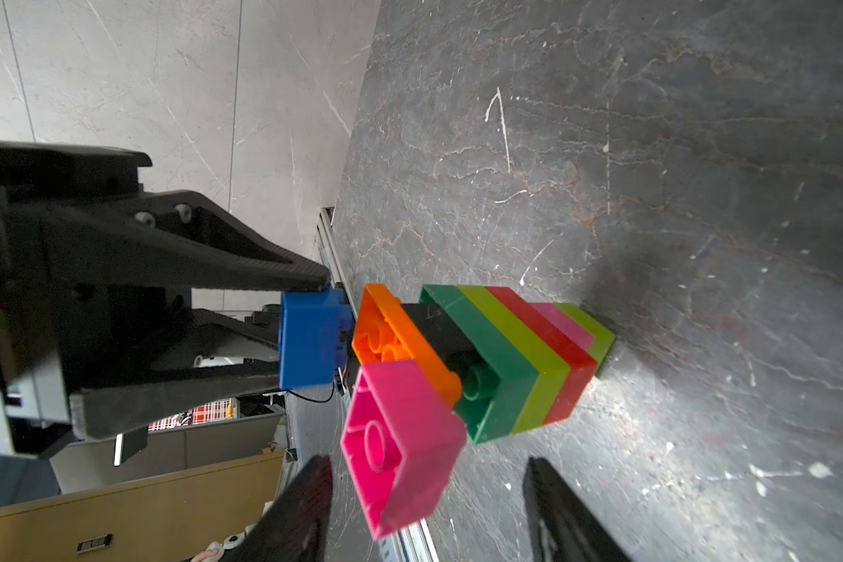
In pixel coordinates where y counts downward from the top row, which of the orange brick at (400, 336) or the pink square brick at (400, 447) has the larger y value? the pink square brick
Would the camera flash's light be stronger by the time it reached the blue square brick at (309, 341) than at the pink square brick at (400, 447)? no
Which would a tape measure from the camera show a bigger reading for, the orange brick at (400, 336) or the pink square brick at (400, 447)? the orange brick
